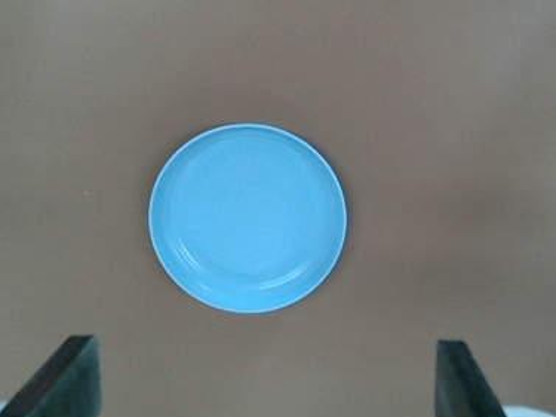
Query: How big is the sideways gap from the hand to the blue plate located at (245,205), and which way? A rough figure will do. Don't use digits.
Result: Fifty-three millimetres to the left.
Query: How far is the blue plate located at (245,205) beyond where the jaws currently end, along the gripper axis? A rough figure will do. Don't use digits.
Result: Four hundred thirty millimetres.
